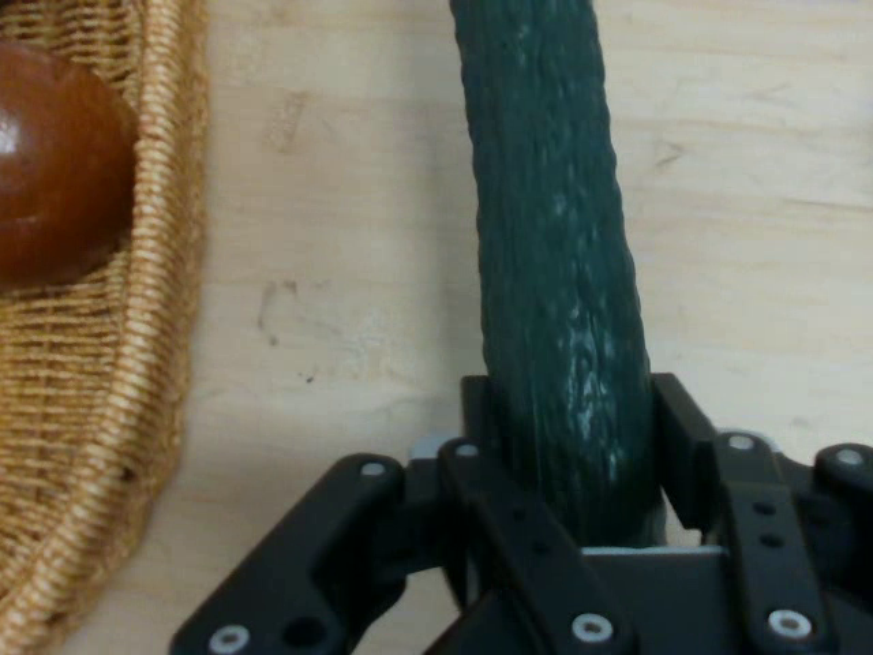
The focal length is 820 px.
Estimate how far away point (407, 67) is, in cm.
28.3
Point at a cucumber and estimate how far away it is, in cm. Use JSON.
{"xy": [562, 324], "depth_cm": 16.7}
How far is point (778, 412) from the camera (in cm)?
24.0
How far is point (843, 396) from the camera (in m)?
0.239
